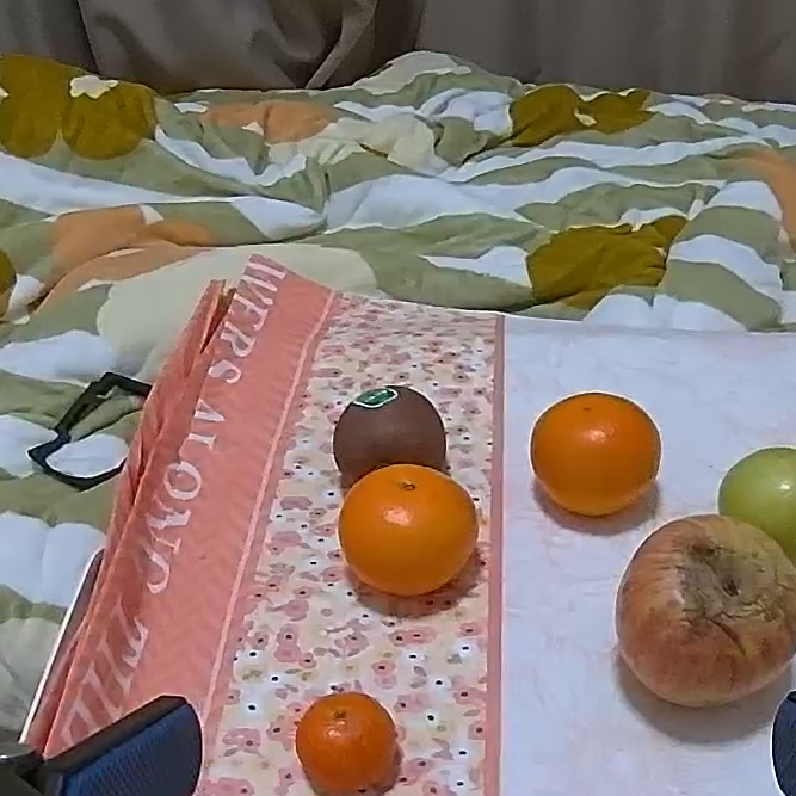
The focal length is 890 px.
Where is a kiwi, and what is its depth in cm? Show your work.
Location: (390, 425)
Edge pixels: (333, 439), (443, 424)
Apparent size = √((443 - 333)² + (439 - 424)²) = 111 px
True size ≈ 5.2 cm
Depth = focal length × true size / apparent size = 890 × 5.2 / 111 = 41.7 cm
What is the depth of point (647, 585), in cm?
31.1
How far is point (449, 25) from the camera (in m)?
1.396
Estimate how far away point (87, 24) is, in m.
1.256
